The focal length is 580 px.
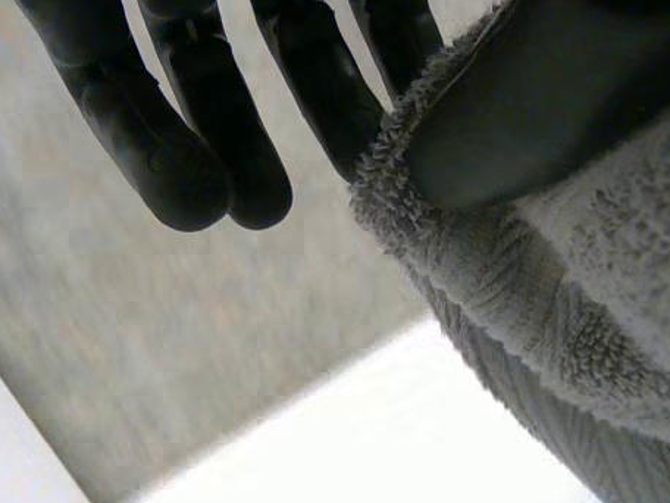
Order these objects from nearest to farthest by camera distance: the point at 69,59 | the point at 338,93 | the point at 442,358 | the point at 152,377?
the point at 69,59 < the point at 338,93 < the point at 442,358 < the point at 152,377

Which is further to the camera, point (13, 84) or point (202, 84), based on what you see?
point (13, 84)

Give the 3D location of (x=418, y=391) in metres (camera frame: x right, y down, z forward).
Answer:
(0.084, 0.141, 0.583)

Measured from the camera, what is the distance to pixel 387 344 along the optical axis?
75.3cm

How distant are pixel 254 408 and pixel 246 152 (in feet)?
2.138

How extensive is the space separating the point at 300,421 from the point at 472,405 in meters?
0.243

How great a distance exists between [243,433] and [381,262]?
0.279m

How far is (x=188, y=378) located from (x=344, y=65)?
2.110 ft

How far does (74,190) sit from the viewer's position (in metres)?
0.682

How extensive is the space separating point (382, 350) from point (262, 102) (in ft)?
1.139

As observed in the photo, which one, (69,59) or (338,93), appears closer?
(69,59)

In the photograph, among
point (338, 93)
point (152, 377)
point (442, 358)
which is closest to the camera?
point (338, 93)

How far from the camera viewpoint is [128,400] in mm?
721

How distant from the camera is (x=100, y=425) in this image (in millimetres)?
720

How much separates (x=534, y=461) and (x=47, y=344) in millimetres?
568

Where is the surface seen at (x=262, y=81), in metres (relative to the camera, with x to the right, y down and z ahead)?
(-0.088, -0.207, 0.699)

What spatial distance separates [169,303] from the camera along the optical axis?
71.4cm

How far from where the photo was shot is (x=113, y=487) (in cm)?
73.2

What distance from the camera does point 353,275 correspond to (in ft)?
2.449

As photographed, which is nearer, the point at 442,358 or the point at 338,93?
the point at 338,93

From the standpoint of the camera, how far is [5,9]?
646mm

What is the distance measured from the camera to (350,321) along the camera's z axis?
2.470ft

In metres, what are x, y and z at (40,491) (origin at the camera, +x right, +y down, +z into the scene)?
(-0.316, 0.258, 0.631)
